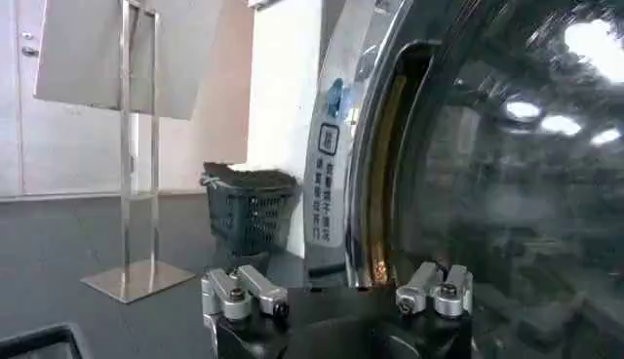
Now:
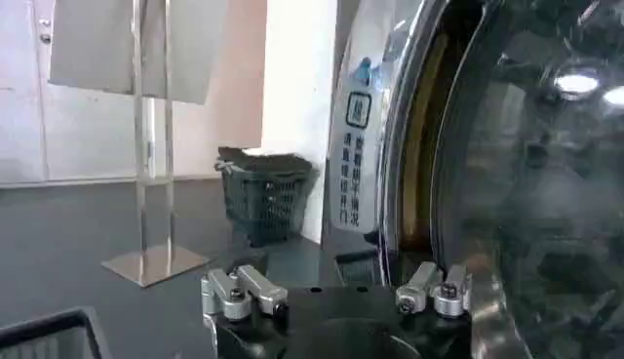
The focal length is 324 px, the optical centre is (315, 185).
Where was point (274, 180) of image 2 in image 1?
[259, 196]
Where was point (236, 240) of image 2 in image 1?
[220, 255]
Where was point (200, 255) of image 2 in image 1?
[184, 270]
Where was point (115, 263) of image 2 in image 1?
[95, 280]
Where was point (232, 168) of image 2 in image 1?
[217, 183]
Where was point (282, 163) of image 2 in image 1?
[267, 179]
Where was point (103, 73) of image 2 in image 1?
[91, 89]
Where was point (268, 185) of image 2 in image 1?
[253, 201]
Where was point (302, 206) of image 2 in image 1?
[287, 221]
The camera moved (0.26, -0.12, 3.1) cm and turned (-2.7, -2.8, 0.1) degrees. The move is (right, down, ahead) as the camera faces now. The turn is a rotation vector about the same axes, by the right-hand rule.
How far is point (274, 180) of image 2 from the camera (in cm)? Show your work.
Same point in image 1: (259, 196)
Lens distortion: small
With the camera's turn undone = (259, 196) rotated by (2.7, 2.8, -0.1) degrees = (275, 181)
Shift in x = 275 - 274 = 1 px, too small to triangulate
Estimated depth ≈ 150.4 cm
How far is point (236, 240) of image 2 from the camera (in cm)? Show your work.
Same point in image 1: (220, 255)
Lens distortion: small
With the camera's turn undone = (220, 255) rotated by (2.7, 2.8, -0.1) degrees = (238, 239)
Shift in x = 238 - 236 = 2 px, too small to triangulate
Estimated depth ≈ 162.2 cm
